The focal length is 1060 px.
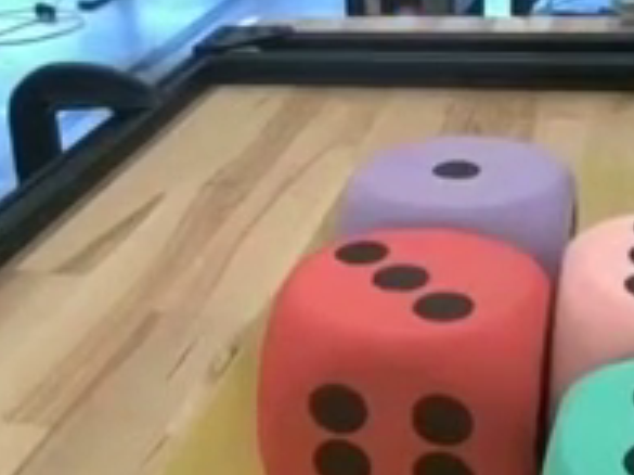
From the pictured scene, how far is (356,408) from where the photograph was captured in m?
0.290

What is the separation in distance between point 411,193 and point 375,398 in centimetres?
10.4

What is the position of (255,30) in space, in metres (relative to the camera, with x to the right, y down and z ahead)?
(-0.050, -0.165, 0.839)

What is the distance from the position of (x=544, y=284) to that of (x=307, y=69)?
473 millimetres

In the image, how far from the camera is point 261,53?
785 millimetres

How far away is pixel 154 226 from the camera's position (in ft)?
1.829

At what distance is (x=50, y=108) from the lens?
0.683 m

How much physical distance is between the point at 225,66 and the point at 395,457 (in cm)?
52.4

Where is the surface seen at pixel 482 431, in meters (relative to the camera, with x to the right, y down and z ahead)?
(0.044, 0.051, 0.283)

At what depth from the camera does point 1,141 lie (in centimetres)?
326.0

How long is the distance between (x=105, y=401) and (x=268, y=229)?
0.162 meters

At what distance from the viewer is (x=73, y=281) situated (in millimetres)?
508

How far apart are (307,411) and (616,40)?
1.727ft

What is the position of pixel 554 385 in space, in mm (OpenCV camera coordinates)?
(66, 42, 300)

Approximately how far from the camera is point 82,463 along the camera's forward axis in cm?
37.8

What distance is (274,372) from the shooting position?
300 millimetres

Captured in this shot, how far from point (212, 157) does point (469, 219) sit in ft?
1.027

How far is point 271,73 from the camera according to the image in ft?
2.524
